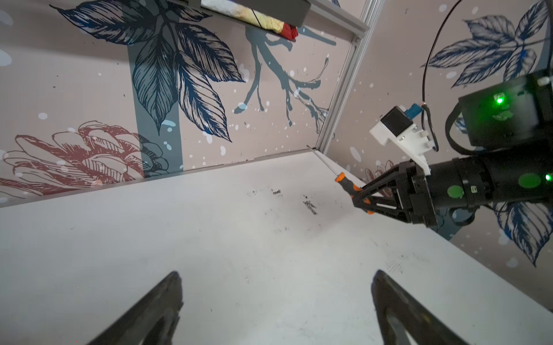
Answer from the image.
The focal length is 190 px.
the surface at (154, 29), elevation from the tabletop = 272 mm
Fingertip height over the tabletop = 212 mm
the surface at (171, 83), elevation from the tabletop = 186 mm
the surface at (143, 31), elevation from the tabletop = 265 mm
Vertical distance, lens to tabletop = 301 mm
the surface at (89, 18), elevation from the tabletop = 266 mm
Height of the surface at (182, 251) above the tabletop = 0 mm
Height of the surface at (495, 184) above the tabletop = 237 mm
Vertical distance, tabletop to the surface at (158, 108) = 133 mm
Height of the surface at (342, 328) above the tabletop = 0 mm
